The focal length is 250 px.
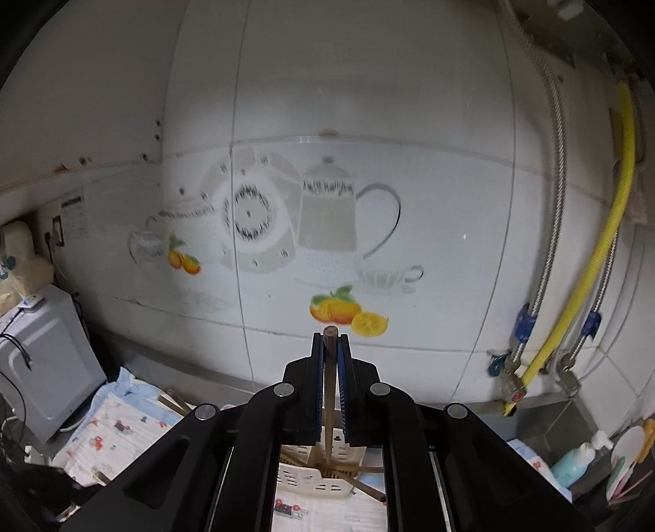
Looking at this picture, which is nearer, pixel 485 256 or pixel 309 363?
pixel 309 363

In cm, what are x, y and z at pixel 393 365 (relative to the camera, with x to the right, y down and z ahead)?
(9.4, 12.2, 33.0)

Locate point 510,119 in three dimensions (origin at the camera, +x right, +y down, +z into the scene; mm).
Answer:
(210, -182, 186)

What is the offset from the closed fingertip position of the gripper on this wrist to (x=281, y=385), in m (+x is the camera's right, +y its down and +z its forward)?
(-0.017, 0.001, -0.048)

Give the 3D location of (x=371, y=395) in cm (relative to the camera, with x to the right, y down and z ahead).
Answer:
(1.5, 3.9, 7.8)

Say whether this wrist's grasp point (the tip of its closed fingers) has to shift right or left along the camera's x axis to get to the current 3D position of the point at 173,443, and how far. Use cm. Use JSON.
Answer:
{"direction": "left", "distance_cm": 4.5}

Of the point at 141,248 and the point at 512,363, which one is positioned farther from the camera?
the point at 141,248

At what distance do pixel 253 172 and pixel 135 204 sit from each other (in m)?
0.227

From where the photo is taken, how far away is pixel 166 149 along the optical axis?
0.875ft

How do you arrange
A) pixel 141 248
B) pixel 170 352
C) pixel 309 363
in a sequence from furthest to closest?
pixel 170 352
pixel 141 248
pixel 309 363

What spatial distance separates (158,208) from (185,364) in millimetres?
286

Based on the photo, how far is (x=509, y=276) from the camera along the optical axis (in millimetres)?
254

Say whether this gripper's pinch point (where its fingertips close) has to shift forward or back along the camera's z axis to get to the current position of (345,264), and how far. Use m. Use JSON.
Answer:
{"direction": "forward", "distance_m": 0.159}

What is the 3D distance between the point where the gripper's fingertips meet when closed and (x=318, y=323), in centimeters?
19.7

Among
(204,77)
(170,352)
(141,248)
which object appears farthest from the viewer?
(170,352)

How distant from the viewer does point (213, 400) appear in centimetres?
39.5

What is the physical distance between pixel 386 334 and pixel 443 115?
0.896 ft

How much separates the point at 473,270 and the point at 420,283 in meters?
0.069

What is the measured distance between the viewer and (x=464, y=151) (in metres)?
0.216

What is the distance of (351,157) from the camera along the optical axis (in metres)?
0.242

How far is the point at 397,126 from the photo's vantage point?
221mm

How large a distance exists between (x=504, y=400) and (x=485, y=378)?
89 millimetres

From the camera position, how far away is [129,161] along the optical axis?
0.219 m

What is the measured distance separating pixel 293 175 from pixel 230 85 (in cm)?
15.2

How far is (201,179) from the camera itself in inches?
10.87

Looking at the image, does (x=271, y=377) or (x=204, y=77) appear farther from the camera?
(x=271, y=377)

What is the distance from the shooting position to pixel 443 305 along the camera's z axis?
0.285 meters
